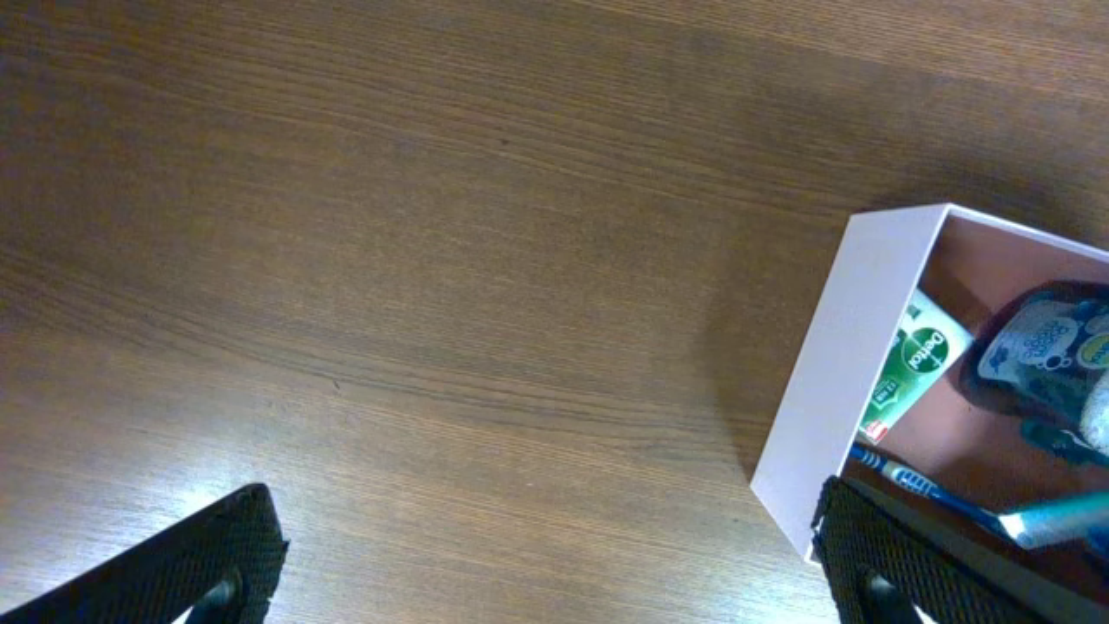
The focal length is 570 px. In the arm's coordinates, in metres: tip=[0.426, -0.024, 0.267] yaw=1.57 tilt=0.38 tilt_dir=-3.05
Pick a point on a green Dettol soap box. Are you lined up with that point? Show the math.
Green Dettol soap box: pixel (933, 338)
Going straight down, the gripper lands at: (571, 331)
Offset right in the picture: about 0.216 m
Offset up in the picture: about 0.002 m
Picture right, in the arm's axes = (cos(yaw), sin(yaw)) = (cos(1.57), sin(1.57)) = (0.001, 1.000)
Picture up, in the arm's axes = (-sin(yaw), cos(yaw)) = (-1.000, 0.001)
Move = offset right * picture right + offset up * picture up = 0.216 * (0.001, 1.000) + 0.002 * (-1.000, 0.001) = (-0.002, 0.216) m
New position = tip + move = (0.426, -0.024) + (-0.002, 0.216) = (0.424, 0.192) m
Distance to move = sqrt((-0.002)^2 + 0.216^2) = 0.216 m
Lined up (within 0.02 m)? 0.216 >= 0.02, so no
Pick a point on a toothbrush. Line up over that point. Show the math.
Toothbrush: pixel (894, 470)
Going straight down, the gripper lands at: (571, 331)
Offset right in the picture: about 0.212 m
Offset up in the picture: about -0.087 m
Picture right, in the arm's axes = (cos(yaw), sin(yaw)) = (cos(1.57), sin(1.57)) = (0.001, 1.000)
Picture up, in the arm's axes = (-sin(yaw), cos(yaw)) = (-1.000, 0.001)
Move = offset right * picture right + offset up * picture up = 0.212 * (0.001, 1.000) + (-0.087) * (-1.000, 0.001) = (0.087, 0.212) m
New position = tip + move = (0.426, -0.024) + (0.087, 0.212) = (0.513, 0.188) m
Distance to move = sqrt(0.087^2 + 0.212^2) = 0.229 m
Lined up already (within 0.02 m)? 0.229 >= 0.02, so no
